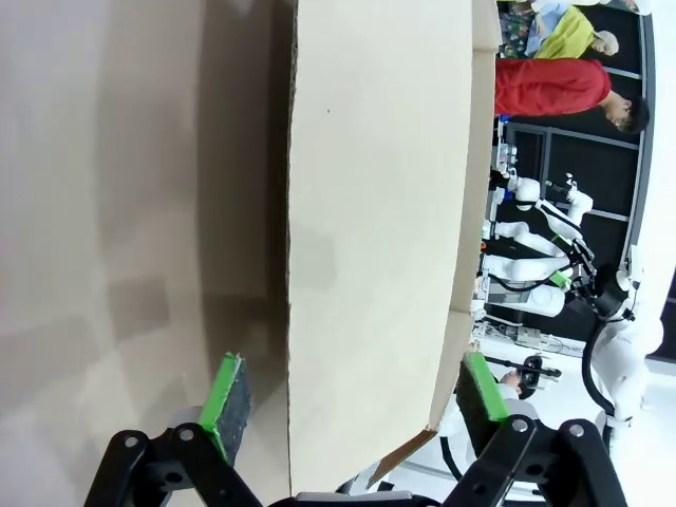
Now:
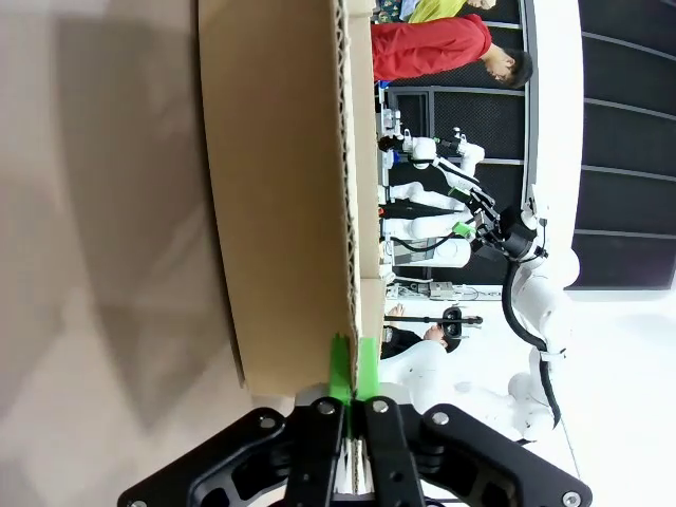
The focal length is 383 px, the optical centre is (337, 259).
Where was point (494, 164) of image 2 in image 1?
[601, 216]
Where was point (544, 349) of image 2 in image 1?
[611, 413]
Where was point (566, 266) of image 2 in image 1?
[650, 334]
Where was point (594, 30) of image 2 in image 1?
out of view
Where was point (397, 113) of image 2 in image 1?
[514, 149]
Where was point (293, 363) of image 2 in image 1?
hidden
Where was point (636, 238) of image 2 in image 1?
out of view
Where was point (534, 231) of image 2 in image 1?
[626, 293]
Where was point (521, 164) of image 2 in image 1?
[626, 220]
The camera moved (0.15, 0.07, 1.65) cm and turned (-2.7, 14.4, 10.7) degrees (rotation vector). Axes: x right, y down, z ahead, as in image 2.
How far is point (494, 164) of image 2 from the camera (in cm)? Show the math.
Same point in image 1: (601, 216)
Lens distortion: too large to triangulate
Depth by eye ≈ 442.1 cm
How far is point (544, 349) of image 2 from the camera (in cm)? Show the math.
Same point in image 1: (611, 413)
Lens distortion: too large to triangulate
Depth by eye ≈ 72.1 cm
